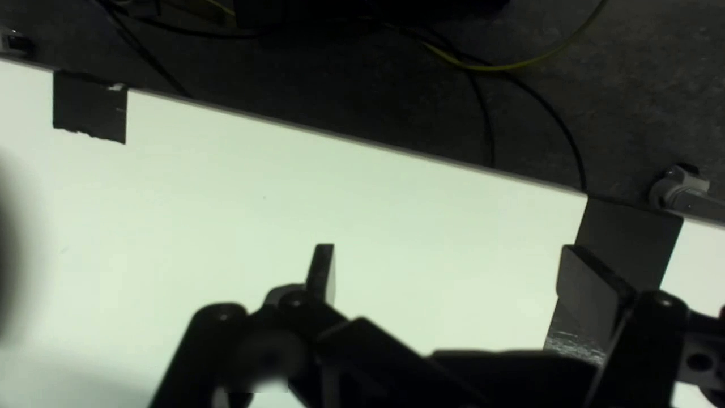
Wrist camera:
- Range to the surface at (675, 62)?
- Close to 0.826m.
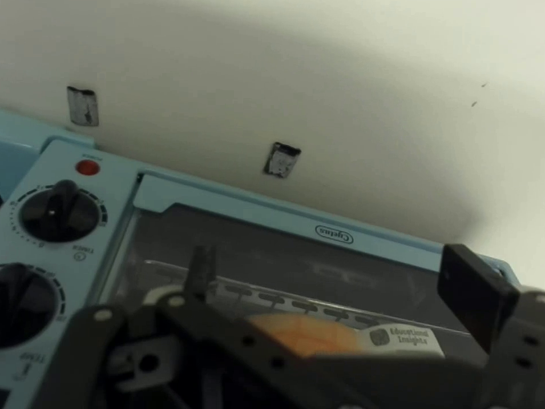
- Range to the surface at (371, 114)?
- Close to 0.268m.
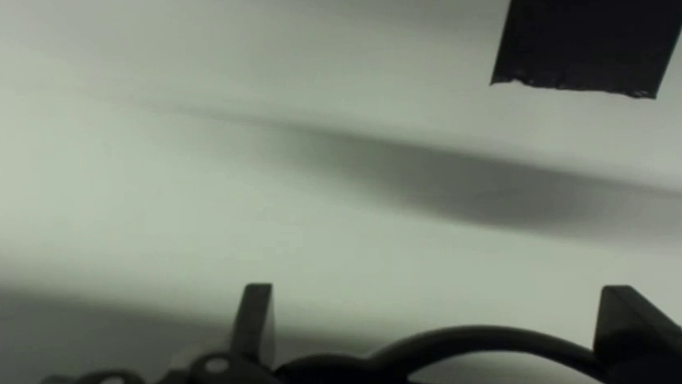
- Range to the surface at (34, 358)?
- Close to 0.238m.
